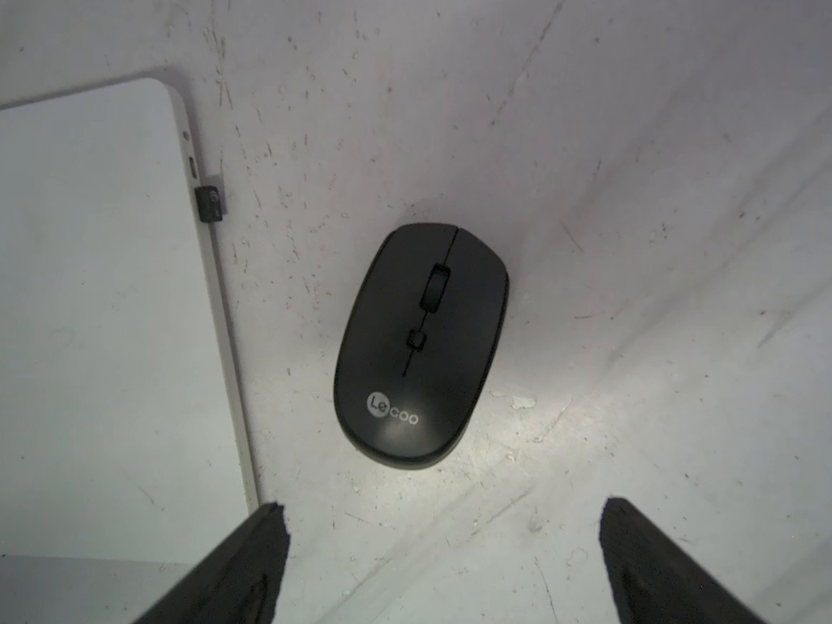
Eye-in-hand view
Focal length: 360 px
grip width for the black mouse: 5.6 cm.
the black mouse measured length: 9.0 cm.
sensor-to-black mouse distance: 13.6 cm.
